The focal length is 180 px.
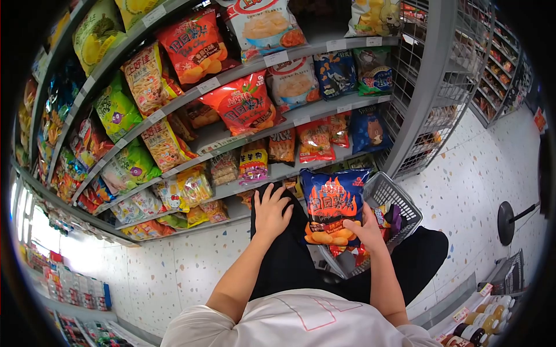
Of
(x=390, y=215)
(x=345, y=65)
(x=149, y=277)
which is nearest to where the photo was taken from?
(x=345, y=65)

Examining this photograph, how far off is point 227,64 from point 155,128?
313mm

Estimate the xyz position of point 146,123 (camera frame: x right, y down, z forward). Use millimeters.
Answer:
(-369, -137, 371)

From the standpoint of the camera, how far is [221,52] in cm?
29.0

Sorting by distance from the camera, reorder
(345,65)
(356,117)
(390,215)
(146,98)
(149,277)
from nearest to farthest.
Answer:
(146,98)
(345,65)
(356,117)
(390,215)
(149,277)

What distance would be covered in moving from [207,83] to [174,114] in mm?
257

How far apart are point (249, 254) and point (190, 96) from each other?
1.351 ft

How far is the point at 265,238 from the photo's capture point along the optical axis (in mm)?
432

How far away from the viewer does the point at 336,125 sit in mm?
677

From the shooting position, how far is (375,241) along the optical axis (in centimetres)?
37.3

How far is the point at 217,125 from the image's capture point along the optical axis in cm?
60.7

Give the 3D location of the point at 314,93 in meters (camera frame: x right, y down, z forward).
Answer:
(0.103, -0.250, 0.514)

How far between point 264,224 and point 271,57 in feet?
1.342

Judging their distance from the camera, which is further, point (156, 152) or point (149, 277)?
point (149, 277)

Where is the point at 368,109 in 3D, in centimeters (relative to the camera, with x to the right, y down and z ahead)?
(34.0, -24.9, 60.7)

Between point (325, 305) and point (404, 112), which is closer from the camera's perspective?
point (325, 305)

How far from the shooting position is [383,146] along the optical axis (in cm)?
67.1

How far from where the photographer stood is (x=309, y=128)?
678 millimetres

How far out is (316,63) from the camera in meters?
0.453

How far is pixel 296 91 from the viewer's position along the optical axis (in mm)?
493

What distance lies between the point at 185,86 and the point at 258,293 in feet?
1.945

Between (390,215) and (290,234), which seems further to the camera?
(390,215)

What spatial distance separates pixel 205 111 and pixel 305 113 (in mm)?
345
